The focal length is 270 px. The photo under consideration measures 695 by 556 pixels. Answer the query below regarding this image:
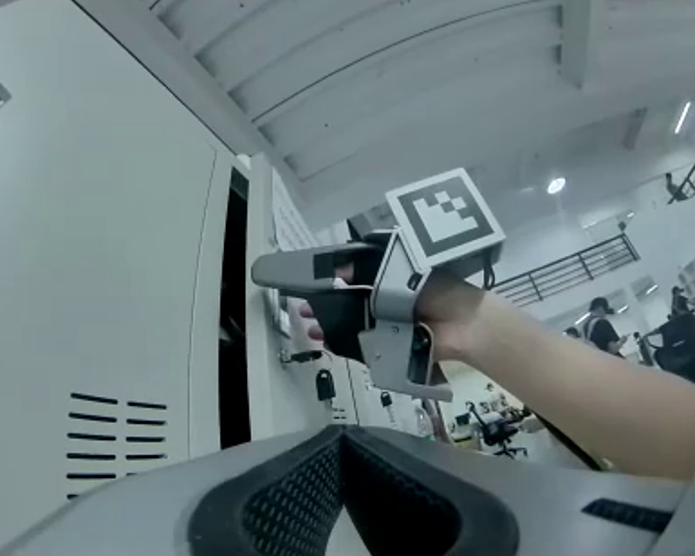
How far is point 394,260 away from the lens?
0.571 ft

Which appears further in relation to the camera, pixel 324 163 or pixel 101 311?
pixel 324 163

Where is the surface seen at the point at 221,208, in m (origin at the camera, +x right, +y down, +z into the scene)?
(-0.149, -0.083, 0.301)

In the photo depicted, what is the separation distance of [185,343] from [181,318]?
0.021 meters

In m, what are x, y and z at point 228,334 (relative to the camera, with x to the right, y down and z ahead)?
(-0.114, 0.054, 0.244)

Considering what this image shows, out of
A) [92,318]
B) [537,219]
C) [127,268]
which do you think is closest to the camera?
[92,318]

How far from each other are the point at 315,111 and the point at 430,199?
1416 millimetres

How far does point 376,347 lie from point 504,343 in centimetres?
9.7

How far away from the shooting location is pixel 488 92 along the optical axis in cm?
129.4

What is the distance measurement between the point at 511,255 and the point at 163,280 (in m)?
6.527

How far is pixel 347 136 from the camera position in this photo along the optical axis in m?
1.467

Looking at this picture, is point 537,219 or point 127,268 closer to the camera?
point 127,268

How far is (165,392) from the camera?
16.0 cm

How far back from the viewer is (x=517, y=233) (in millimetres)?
5367

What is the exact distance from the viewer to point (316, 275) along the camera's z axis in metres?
0.204

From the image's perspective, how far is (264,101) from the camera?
121.0 cm

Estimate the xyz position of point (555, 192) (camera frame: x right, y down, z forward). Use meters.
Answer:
(4.047, -1.709, 4.515)

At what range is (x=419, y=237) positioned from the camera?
0.569 ft

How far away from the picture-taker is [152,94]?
0.777 feet

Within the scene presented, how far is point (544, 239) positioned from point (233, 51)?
6443 mm

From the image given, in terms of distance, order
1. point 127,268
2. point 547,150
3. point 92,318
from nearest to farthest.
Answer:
point 92,318
point 127,268
point 547,150

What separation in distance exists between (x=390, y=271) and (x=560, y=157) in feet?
18.489

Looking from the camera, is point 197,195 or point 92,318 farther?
point 197,195
